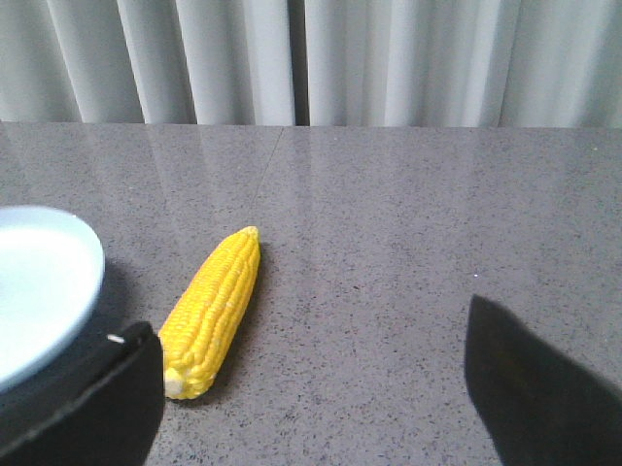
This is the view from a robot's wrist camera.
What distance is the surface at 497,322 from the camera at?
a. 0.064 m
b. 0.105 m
b.

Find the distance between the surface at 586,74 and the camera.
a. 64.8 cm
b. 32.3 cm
a.

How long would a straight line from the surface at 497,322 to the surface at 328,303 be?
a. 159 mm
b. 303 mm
b.

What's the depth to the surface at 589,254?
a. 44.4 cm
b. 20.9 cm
a.

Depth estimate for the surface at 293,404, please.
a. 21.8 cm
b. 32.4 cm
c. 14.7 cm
b.

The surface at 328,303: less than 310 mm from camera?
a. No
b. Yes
a.

